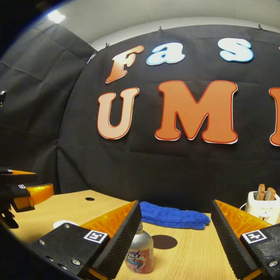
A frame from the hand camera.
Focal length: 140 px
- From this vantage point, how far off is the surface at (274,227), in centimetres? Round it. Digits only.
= 4
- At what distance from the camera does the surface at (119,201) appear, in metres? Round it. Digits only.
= 0.65
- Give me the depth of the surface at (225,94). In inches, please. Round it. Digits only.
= 17
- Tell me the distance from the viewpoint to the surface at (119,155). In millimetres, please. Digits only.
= 667
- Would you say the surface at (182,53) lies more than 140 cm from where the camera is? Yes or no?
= No
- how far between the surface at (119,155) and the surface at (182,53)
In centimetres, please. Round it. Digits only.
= 70
